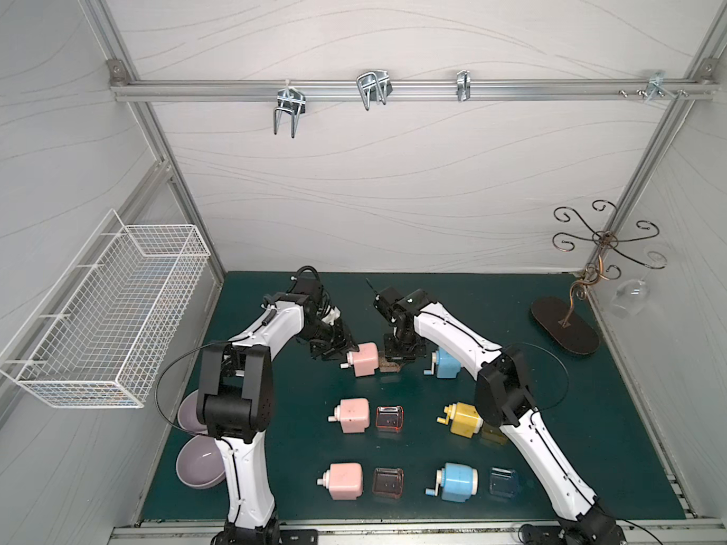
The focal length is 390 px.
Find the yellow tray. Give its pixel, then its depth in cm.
(490, 432), 90.4 cm
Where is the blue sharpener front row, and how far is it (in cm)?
(456, 482), 75.9 cm
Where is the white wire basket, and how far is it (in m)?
(102, 327), 0.706 m
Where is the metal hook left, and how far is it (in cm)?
(291, 101), 79.9 cm
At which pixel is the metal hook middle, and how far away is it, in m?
(373, 85), 0.783 m
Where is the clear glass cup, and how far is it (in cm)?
(629, 296), 89.5 cm
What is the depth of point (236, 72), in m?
0.819
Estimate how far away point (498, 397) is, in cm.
65.3
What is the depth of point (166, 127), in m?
0.900
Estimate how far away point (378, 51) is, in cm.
79.7
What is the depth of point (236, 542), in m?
0.656
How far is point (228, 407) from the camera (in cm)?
54.3
